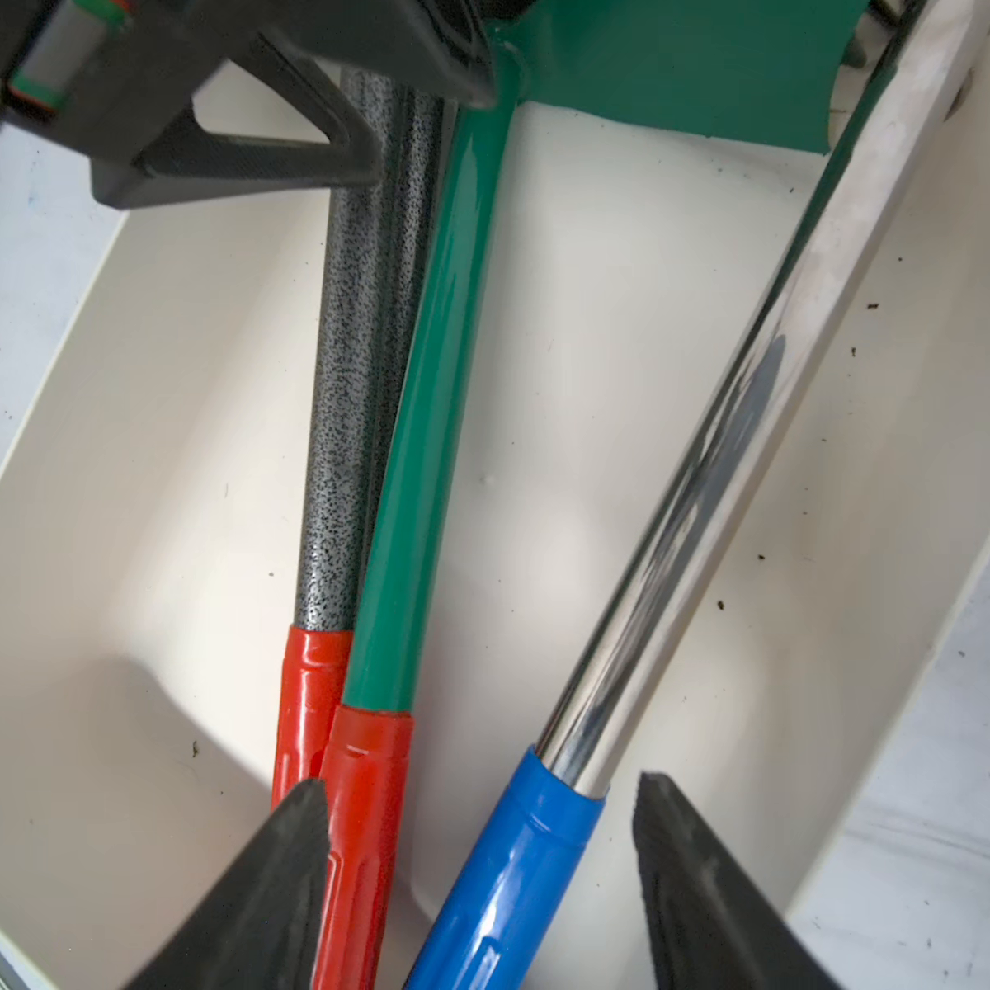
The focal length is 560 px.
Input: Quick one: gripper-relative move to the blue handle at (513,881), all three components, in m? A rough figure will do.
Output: right: 0.01 meters, down: 0.07 meters, forward: 0.03 meters
